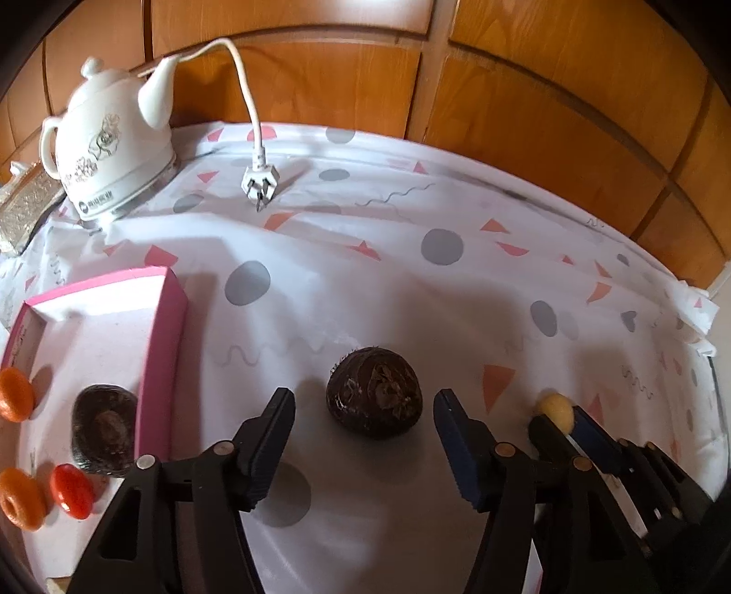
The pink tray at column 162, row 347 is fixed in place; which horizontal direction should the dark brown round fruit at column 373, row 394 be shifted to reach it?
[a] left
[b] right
[a] left

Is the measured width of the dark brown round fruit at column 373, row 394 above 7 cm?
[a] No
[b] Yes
[a] No

